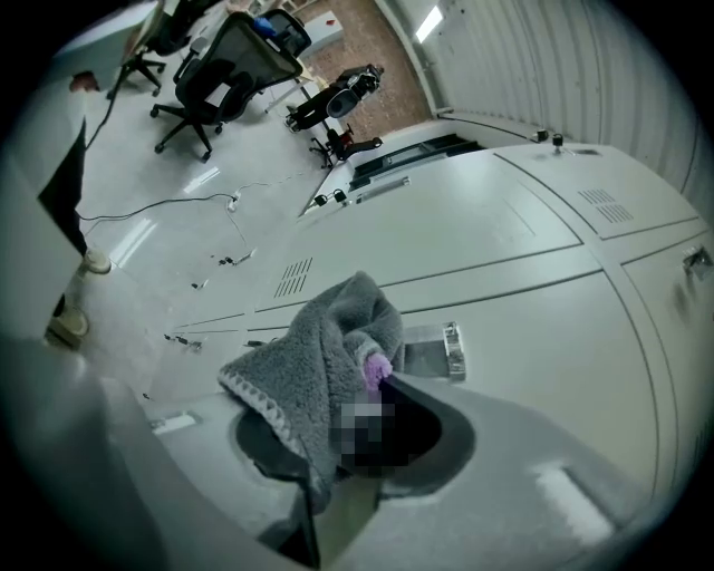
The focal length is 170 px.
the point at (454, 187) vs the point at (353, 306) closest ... the point at (353, 306)
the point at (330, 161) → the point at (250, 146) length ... 198 cm
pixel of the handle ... (436, 349)
